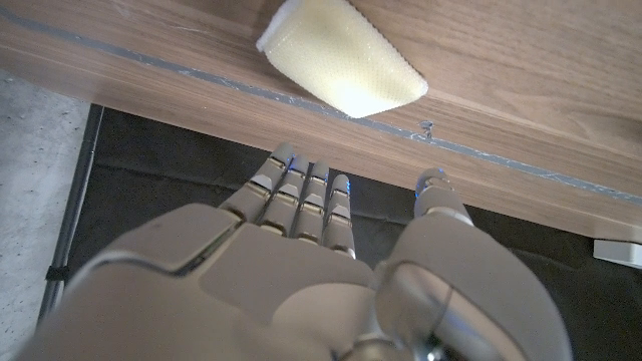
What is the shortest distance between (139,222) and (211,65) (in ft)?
1.376

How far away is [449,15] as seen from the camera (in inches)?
4.56

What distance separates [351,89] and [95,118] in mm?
608

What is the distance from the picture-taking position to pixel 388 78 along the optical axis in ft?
0.488

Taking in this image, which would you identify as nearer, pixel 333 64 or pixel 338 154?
pixel 333 64

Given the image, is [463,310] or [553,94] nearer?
[463,310]

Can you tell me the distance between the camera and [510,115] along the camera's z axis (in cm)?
18.3

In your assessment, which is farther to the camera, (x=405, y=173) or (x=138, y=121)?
(x=138, y=121)

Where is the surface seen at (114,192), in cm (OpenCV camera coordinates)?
(-44.6, 0.7, 47.3)

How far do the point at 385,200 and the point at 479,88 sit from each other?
1.172 ft

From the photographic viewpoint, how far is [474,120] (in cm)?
20.1

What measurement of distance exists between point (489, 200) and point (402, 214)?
16.7cm

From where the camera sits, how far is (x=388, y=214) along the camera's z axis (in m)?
0.502

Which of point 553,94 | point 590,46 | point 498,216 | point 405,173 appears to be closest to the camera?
point 590,46

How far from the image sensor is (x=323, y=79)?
0.162 m

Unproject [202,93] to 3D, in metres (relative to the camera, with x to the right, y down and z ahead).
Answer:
(-0.155, -0.110, 0.280)

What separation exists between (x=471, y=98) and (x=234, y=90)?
0.234 m

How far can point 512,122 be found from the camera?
192 millimetres

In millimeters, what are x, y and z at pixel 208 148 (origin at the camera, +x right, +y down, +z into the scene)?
(-258, -80, 491)

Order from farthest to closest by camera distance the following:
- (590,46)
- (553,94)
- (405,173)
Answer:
(405,173), (553,94), (590,46)

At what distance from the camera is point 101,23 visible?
19.1 cm

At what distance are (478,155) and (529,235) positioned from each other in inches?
17.47

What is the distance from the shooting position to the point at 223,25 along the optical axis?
0.526 ft
